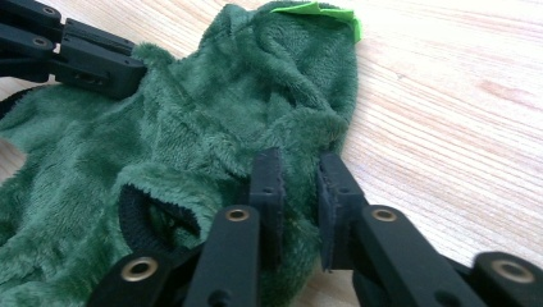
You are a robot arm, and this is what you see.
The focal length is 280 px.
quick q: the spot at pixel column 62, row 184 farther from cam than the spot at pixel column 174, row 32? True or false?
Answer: false
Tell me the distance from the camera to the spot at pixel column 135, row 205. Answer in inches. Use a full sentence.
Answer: The depth of the spot at pixel column 135, row 205 is 4in.
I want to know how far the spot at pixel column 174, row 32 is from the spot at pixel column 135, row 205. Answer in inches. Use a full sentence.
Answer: A string stretched from the spot at pixel column 174, row 32 to the spot at pixel column 135, row 205 would measure 5in.
